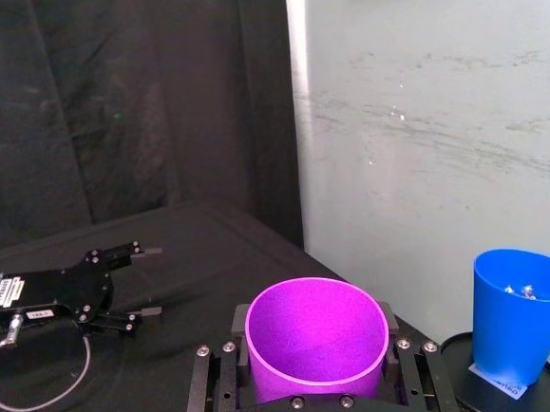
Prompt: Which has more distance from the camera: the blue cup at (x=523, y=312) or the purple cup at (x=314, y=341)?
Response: Comparing how far the purple cup at (x=314, y=341) and the blue cup at (x=523, y=312) are from the camera, the farther is the blue cup.

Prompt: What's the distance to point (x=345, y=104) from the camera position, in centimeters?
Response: From the viewpoint of this photo, point (x=345, y=104) is 86.3 centimeters away.

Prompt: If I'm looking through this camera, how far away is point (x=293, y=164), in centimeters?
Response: Point (x=293, y=164) appears at a camera distance of 102.5 centimeters.

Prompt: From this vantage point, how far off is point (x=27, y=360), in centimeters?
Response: Point (x=27, y=360) has a depth from the camera of 44.3 centimeters.

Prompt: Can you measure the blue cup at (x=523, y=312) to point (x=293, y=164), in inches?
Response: Taking depth into account, the blue cup at (x=523, y=312) and point (x=293, y=164) are 32.4 inches apart.

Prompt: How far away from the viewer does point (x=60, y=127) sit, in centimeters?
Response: The camera is separated from point (x=60, y=127) by 69.8 centimeters.

